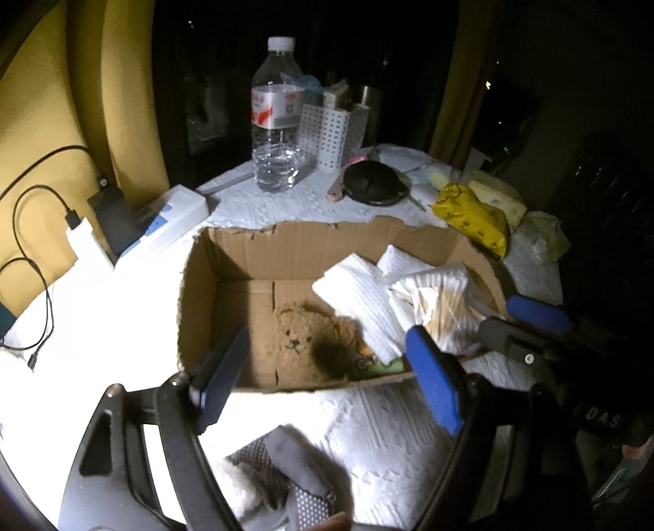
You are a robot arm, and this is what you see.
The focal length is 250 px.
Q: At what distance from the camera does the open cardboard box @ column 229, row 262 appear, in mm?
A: Estimated at 214 millimetres.
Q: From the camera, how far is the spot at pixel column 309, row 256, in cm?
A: The depth is 22.7 centimetres.
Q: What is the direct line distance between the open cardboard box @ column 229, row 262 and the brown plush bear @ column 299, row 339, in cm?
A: Straight line: 9.7 centimetres.
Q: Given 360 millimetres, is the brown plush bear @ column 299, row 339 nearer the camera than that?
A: yep
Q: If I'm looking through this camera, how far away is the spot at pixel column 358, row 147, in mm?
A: Looks like 423 millimetres.
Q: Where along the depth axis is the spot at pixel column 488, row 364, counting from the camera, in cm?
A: Maybe 20.8 centimetres.
